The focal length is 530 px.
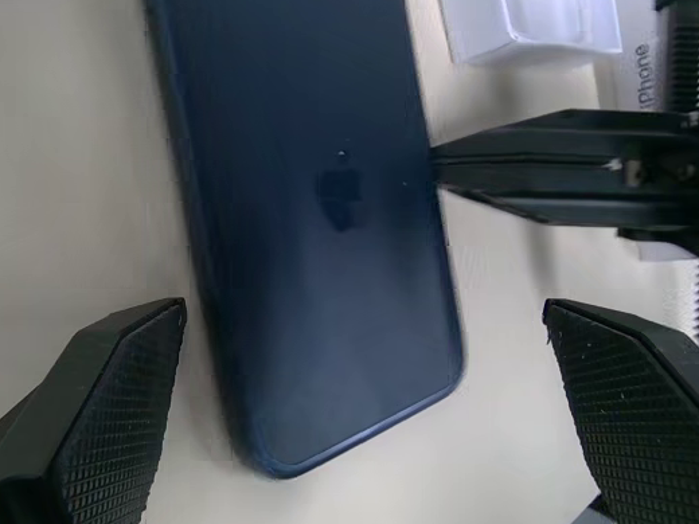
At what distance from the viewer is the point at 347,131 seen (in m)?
0.128

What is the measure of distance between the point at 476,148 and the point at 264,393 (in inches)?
3.62

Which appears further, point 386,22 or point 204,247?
point 386,22

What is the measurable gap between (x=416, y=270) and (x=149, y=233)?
71 millimetres

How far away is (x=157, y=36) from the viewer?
99mm

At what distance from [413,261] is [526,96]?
0.107 m

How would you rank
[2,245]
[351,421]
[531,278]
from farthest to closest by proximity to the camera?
[531,278] → [351,421] → [2,245]

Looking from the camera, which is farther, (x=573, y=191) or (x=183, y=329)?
(x=573, y=191)

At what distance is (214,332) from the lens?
10.1 centimetres

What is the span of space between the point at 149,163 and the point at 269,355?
44 millimetres

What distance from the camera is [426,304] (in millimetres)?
145

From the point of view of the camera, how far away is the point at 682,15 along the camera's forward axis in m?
0.180

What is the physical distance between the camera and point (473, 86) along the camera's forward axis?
185 mm

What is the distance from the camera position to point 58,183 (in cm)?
8.9

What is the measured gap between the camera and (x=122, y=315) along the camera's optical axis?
0.272 ft

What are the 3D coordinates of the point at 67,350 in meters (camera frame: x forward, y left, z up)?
(0.070, 0.039, -0.012)

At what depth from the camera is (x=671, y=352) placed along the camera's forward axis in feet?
0.242

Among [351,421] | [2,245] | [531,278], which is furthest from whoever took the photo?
[531,278]

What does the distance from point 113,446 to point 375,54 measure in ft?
0.367

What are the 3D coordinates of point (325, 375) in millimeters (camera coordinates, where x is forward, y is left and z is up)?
(117, 5, -25)

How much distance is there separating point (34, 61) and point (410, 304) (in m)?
0.099

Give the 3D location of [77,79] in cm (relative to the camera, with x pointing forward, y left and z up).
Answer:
(9.2, 4.9, 3.3)

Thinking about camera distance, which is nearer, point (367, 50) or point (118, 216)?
point (118, 216)
